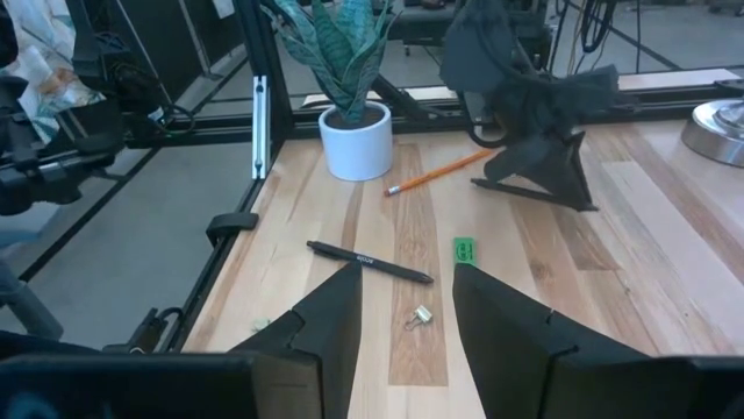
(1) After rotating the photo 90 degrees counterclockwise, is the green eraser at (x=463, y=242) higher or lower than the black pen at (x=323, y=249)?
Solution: higher
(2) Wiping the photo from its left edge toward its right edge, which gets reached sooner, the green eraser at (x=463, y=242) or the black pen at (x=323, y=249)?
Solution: the black pen
